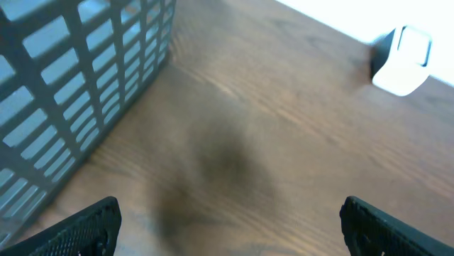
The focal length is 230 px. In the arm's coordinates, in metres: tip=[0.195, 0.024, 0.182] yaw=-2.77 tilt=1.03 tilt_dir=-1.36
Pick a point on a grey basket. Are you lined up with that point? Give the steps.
Grey basket: pixel (84, 47)
Spot straight below the gripper: (180, 247)
Error right in the image ≈ -0.094 m
Error up in the image ≈ 0.105 m
Image right, in the arm's axes = (cos(yaw), sin(yaw)) = (cos(-2.77), sin(-2.77)) = (-0.932, -0.363)
Image up, in the arm's axes = (-sin(yaw), cos(yaw)) = (0.363, -0.932)
Move = error right × image right + error up × image up = -0.094 × (-0.932, -0.363) + 0.105 × (0.363, -0.932) = (0.126, -0.064) m
Goal = tip + move = (0.195, 0.024) + (0.126, -0.064) = (0.321, -0.040) m
Length of the move = √(0.126² + (-0.064)²) = 0.141 m
Lined up (within 0.02 m)? 0.141 ≥ 0.02, so no
